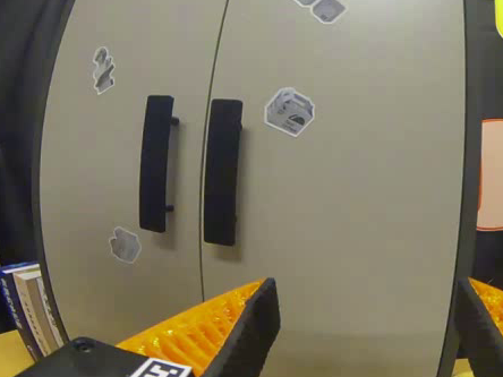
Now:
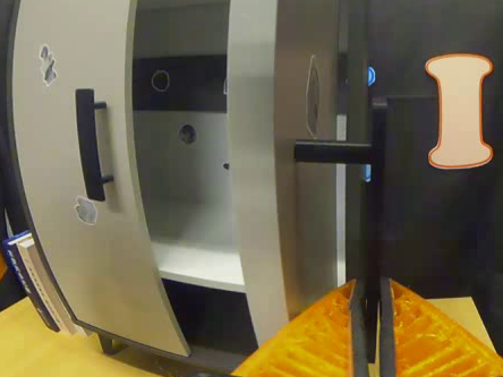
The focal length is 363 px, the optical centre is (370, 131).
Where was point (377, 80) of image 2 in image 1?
hidden
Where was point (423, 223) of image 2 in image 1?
hidden
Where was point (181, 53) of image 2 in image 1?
hidden
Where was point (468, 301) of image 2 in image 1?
out of view
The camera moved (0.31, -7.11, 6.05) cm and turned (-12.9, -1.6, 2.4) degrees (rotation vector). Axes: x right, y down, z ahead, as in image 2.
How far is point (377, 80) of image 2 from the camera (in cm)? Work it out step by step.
In image 1: hidden, so can't triangulate
Estimated depth ~ 88.5 cm
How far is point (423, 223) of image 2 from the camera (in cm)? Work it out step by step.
In image 1: hidden, so can't triangulate
Estimated depth ~ 91.4 cm
